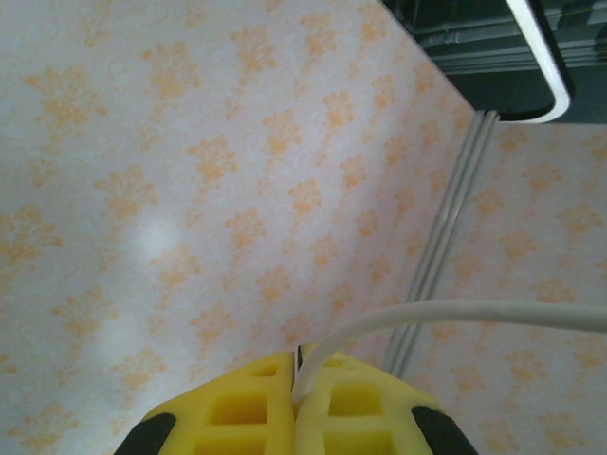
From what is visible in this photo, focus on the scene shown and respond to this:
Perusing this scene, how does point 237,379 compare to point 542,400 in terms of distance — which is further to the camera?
point 542,400

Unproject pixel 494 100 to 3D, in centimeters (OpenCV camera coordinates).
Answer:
(162.9, -106.1, 307.9)

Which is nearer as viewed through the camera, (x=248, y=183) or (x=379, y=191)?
(x=248, y=183)

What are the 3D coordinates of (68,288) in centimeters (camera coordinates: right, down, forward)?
(-21.4, 5.6, 34.3)

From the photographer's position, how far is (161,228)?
386mm

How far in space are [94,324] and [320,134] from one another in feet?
1.115

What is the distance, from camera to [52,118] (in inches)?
11.96

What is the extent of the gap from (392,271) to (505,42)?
2702mm

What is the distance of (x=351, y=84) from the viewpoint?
49.8cm

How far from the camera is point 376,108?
538mm

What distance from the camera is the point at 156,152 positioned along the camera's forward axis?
1.193 feet

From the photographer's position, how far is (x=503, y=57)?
279.3 centimetres

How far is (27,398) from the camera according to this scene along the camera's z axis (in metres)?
0.345

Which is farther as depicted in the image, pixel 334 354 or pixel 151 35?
pixel 151 35

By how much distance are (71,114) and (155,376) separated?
290 mm

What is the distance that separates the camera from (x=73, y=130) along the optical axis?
1.035 ft

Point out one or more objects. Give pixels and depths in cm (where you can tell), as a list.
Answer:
- patterned wall (191, 190): 39.6 cm
- white cable (473, 312)

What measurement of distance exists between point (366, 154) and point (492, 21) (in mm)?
2524
